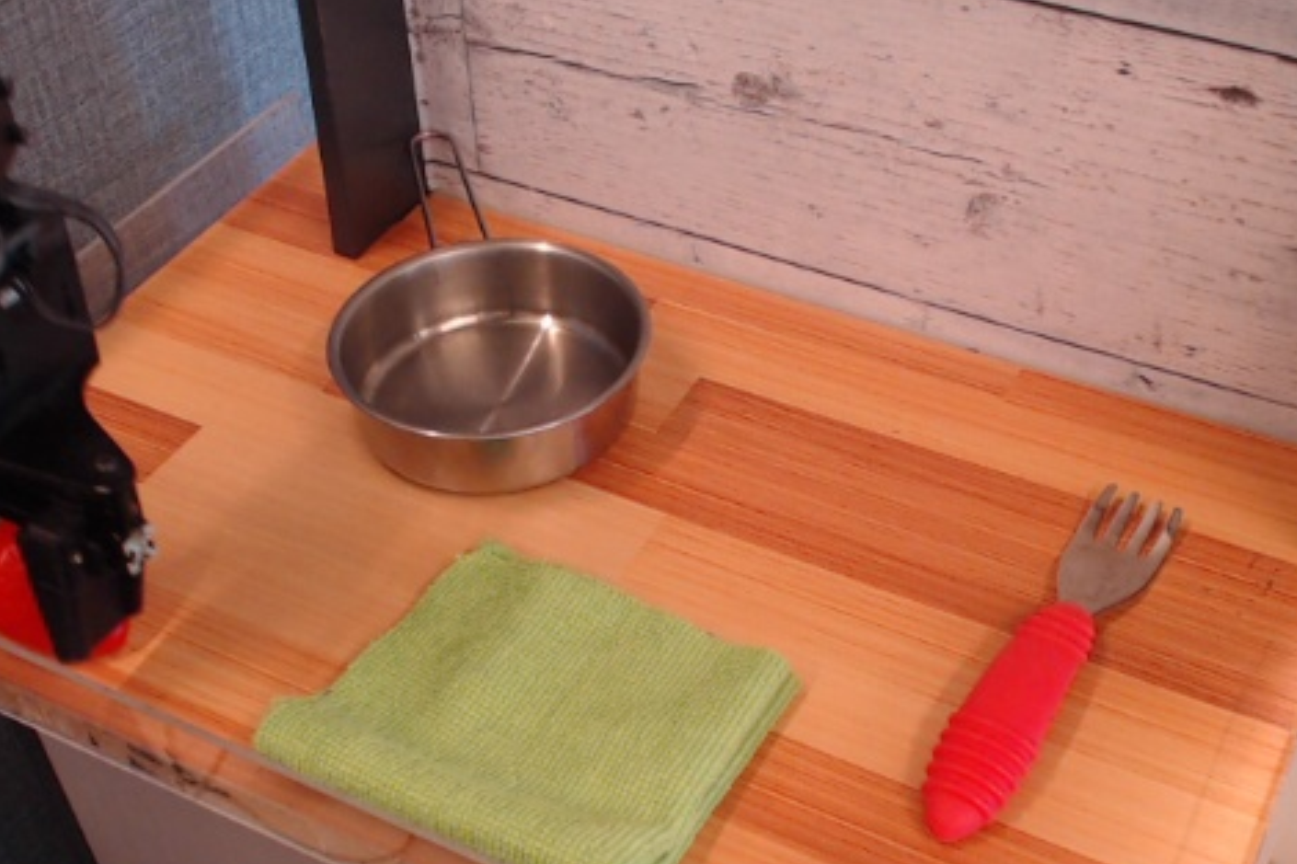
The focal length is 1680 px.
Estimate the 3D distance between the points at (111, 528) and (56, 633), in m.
0.042
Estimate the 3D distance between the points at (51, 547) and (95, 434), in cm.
2.9
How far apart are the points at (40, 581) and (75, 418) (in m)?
0.041
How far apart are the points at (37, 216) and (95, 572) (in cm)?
8.6
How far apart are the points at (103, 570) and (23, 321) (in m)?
0.063
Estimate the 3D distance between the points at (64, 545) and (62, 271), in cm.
6.6
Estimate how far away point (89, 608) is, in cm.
43.0
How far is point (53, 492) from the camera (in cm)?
40.3
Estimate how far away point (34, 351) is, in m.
0.405
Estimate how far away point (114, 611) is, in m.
0.440
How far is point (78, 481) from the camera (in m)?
0.390
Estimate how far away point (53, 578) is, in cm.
40.7
